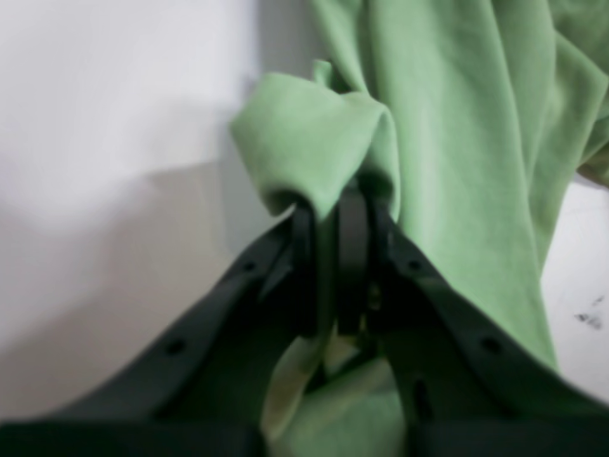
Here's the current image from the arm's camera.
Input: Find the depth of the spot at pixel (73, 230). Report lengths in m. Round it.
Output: About 0.17 meters
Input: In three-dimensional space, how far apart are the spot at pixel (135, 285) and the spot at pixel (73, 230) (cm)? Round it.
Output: About 4 centimeters
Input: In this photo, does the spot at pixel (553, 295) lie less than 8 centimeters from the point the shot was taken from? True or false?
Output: False
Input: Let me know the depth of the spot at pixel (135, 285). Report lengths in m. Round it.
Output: About 0.17 meters
